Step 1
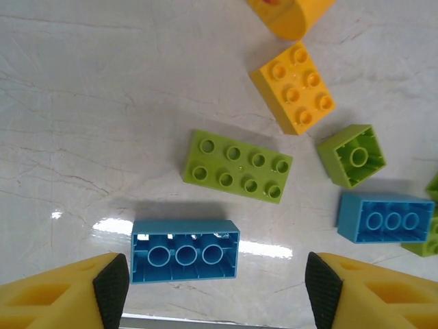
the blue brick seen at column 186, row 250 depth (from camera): 7 inches
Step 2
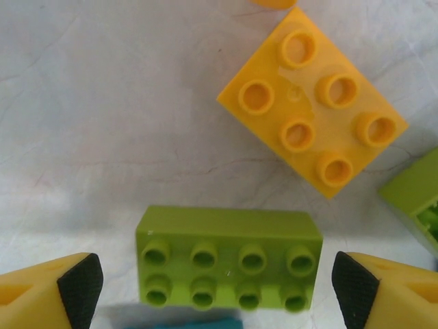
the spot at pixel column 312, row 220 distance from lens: 4 inches
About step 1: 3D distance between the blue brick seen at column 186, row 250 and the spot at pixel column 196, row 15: 6 inches
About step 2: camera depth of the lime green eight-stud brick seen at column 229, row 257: 4 inches
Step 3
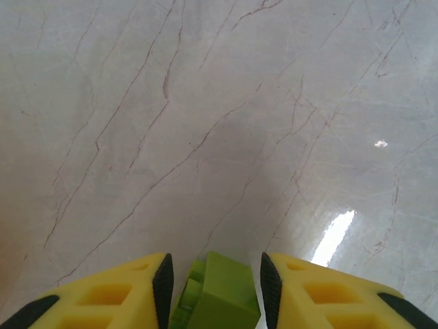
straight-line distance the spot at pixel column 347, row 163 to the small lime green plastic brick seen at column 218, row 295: 3 inches
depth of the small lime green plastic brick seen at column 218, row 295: 3 inches
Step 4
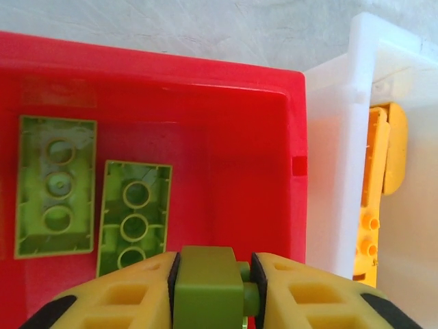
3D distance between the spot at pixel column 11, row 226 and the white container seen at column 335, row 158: 6 inches
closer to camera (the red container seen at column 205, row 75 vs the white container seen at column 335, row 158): The red container
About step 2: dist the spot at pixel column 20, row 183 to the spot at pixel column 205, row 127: 3 inches
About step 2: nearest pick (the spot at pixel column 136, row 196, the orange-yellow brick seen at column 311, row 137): The orange-yellow brick seen at column 311, row 137
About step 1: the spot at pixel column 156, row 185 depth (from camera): 7 inches
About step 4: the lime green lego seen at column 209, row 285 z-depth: 3 inches
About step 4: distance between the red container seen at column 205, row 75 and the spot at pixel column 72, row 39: 4 inches
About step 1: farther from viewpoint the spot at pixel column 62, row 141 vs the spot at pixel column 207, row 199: The spot at pixel column 207, row 199
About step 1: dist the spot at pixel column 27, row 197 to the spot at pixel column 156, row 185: 3 inches
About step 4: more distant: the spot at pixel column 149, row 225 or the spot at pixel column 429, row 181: The spot at pixel column 429, row 181
